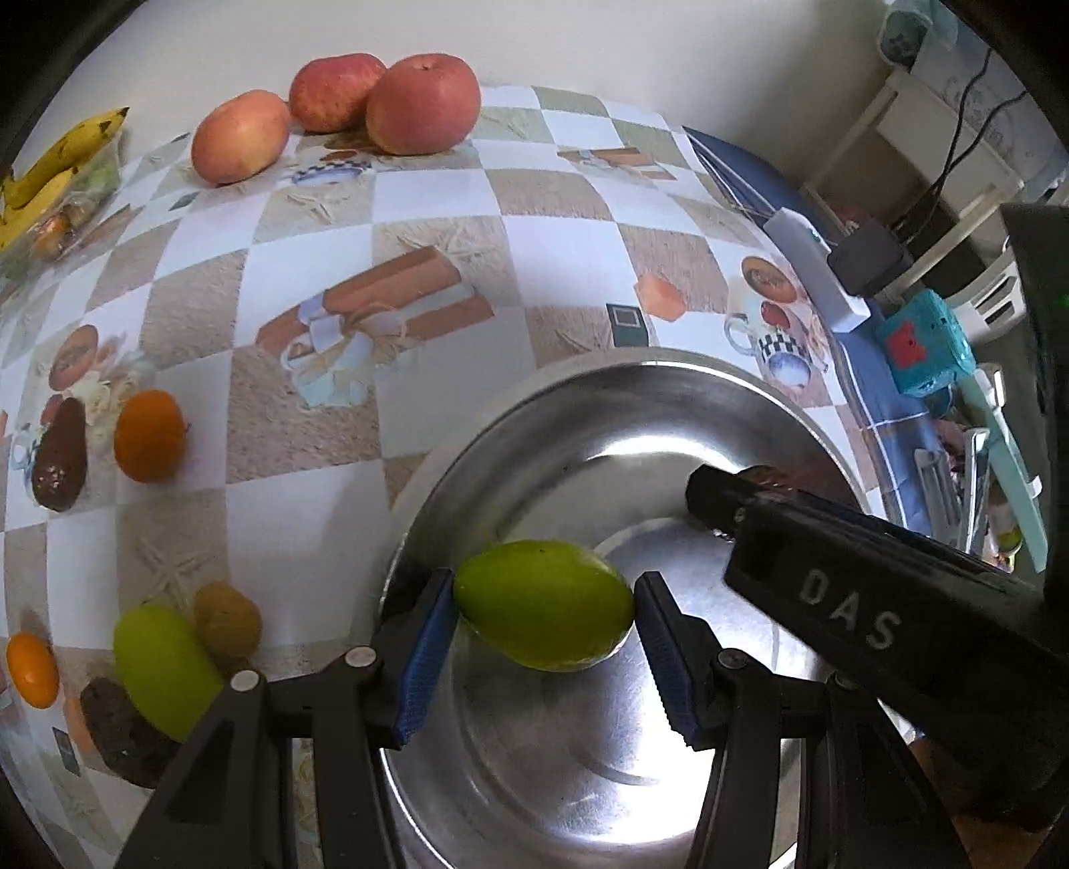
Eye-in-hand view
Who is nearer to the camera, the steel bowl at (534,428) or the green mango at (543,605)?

green mango

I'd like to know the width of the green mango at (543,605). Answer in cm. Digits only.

4.9

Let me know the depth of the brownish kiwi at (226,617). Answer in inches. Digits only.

3.7

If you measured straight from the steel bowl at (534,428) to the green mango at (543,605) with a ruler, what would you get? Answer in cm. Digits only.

6.0

